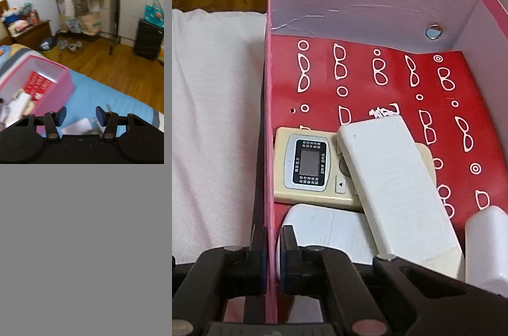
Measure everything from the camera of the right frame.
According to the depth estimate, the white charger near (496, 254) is 0.197 m from the camera.
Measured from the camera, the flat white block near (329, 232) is 0.214 m away.
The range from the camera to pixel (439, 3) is 0.285 m.
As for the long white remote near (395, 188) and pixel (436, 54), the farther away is pixel (436, 54).
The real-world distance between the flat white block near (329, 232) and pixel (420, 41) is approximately 0.226 m.
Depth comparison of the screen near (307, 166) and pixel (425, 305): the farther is the screen near (307, 166).
